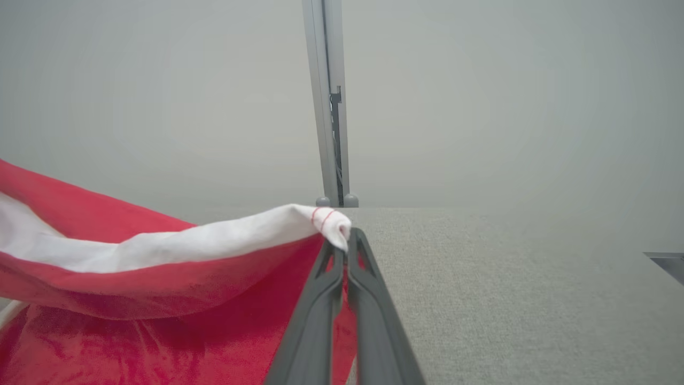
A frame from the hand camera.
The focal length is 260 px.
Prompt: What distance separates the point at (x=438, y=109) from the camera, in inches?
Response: 22.3in

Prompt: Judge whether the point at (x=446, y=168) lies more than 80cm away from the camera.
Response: no

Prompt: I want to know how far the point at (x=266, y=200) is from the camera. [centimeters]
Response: 71.8cm

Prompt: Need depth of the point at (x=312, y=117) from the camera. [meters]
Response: 0.600m

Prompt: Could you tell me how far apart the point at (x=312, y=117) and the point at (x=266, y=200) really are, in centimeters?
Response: 26.0cm

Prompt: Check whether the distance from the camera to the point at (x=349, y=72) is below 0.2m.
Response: no

